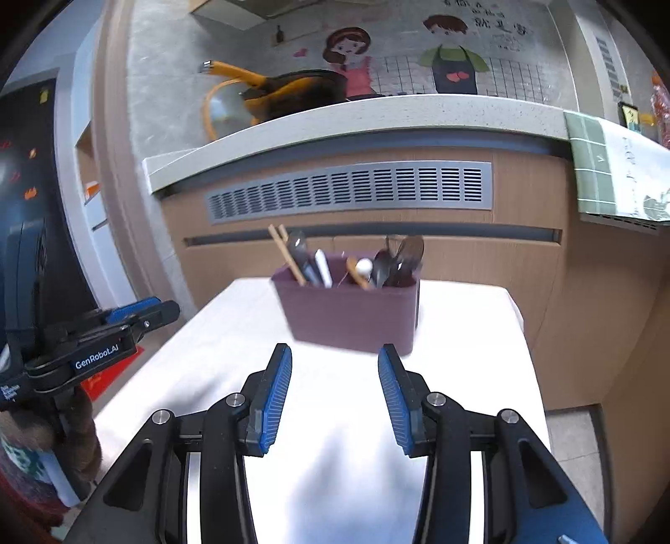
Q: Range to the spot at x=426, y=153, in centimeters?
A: 35.5 cm from the camera.
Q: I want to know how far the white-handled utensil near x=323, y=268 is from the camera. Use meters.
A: About 0.363 m from the camera.
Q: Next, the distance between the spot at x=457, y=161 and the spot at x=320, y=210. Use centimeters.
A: 25.9 cm
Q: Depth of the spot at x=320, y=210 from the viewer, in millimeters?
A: 464 mm from the camera.
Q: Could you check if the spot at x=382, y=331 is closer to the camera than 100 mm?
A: no
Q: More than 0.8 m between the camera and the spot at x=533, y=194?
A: no
